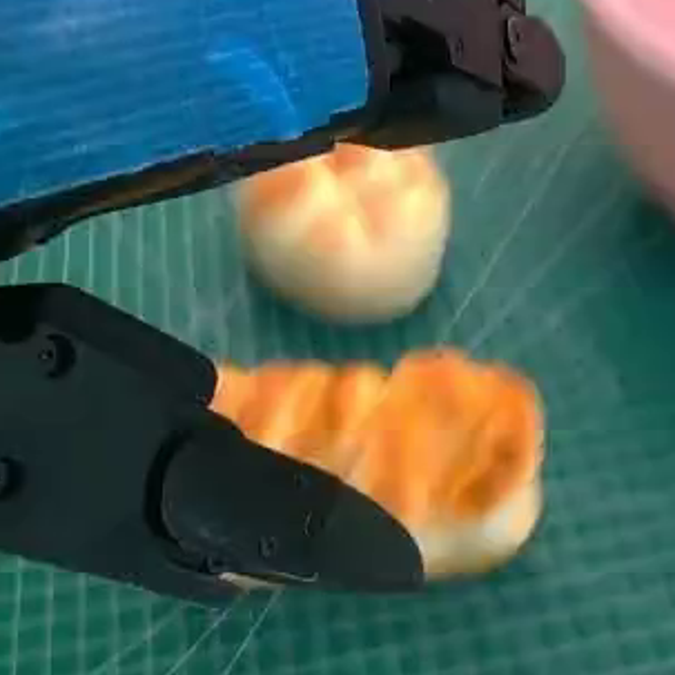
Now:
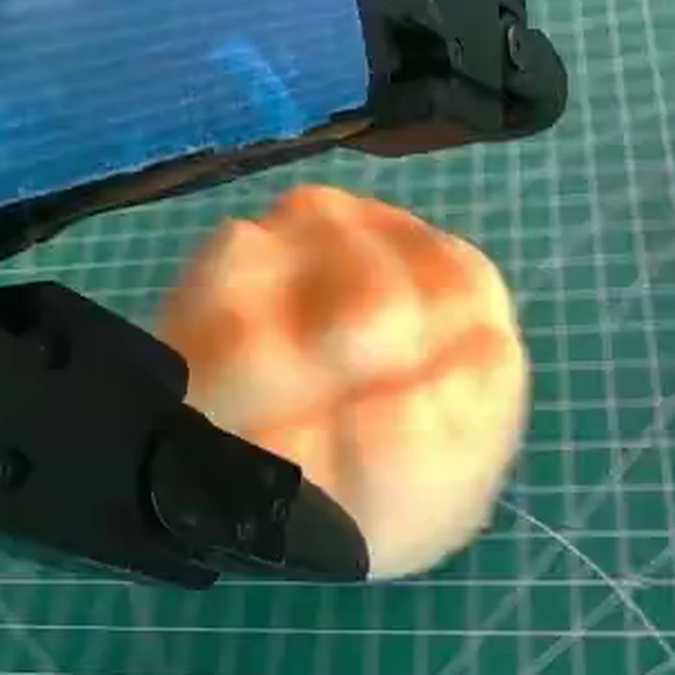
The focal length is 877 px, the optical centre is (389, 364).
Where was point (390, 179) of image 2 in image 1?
hidden
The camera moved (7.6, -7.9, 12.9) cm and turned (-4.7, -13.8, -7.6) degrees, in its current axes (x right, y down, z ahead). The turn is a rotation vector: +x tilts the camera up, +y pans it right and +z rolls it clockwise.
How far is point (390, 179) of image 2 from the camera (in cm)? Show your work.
Match in image 1: hidden, so can't triangulate
Depth ≈ 23.3 cm
